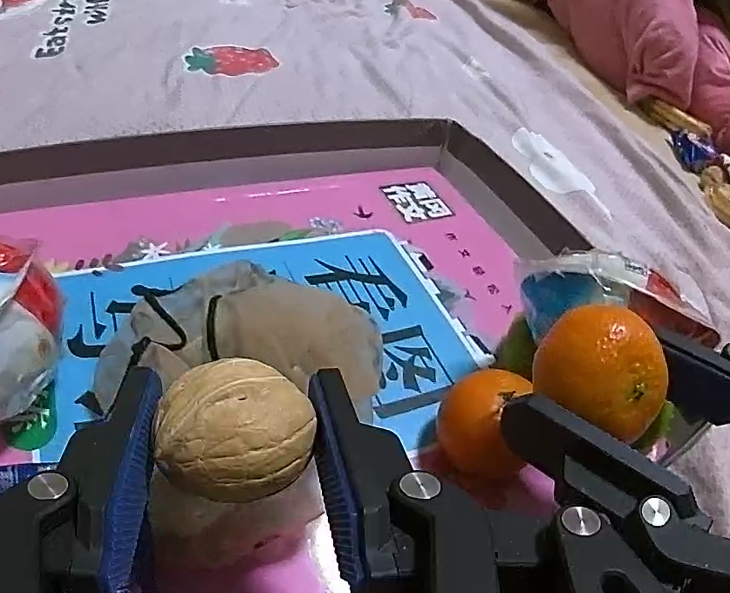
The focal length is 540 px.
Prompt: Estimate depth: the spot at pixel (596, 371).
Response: 0.125m

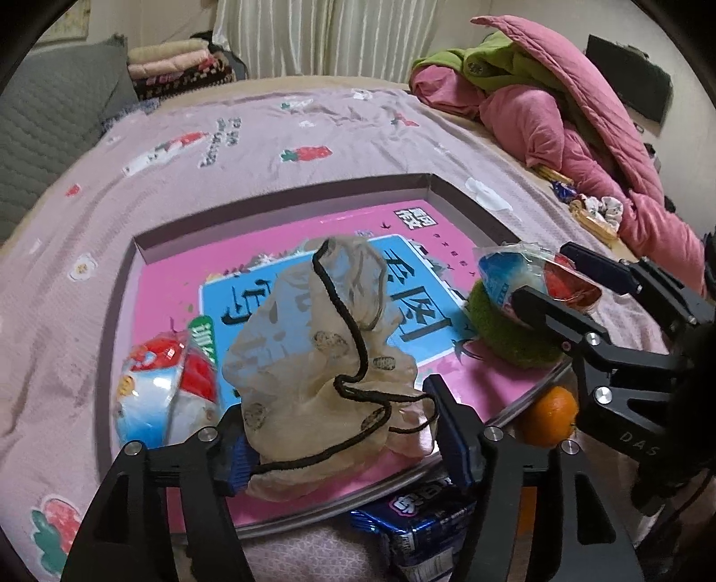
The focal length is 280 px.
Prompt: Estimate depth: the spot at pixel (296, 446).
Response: 0.080m

